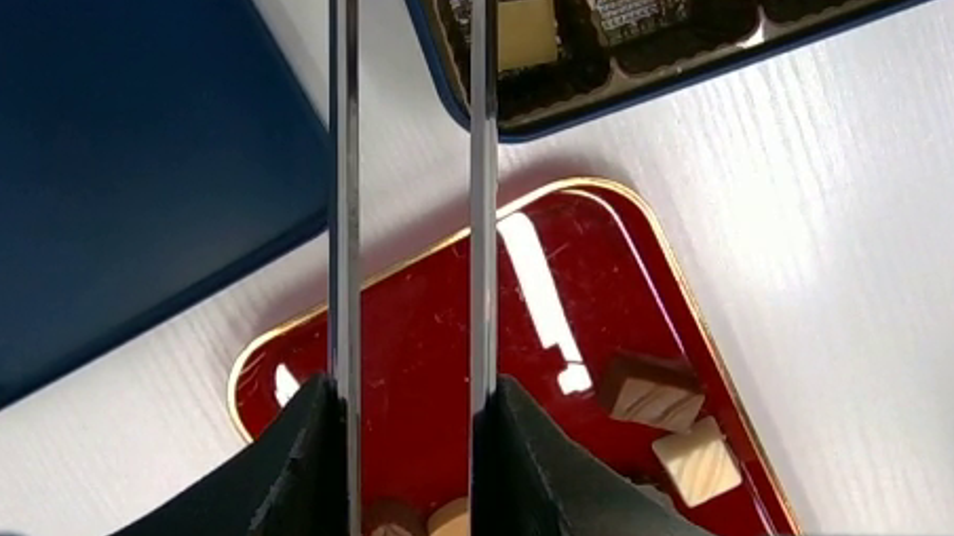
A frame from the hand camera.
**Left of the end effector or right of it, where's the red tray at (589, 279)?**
right

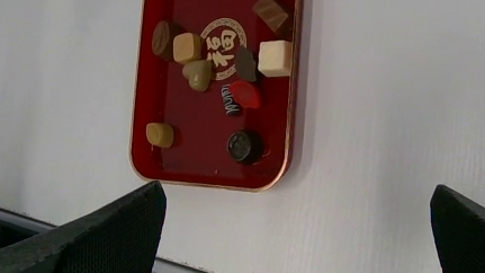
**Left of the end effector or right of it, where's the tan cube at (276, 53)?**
left

